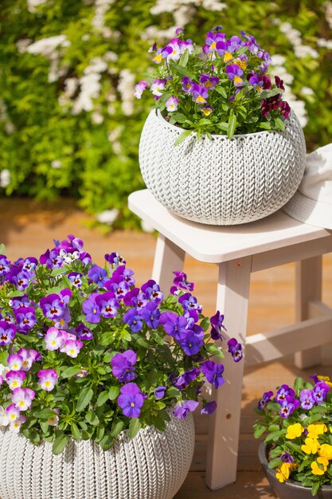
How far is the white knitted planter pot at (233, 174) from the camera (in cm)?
207.7
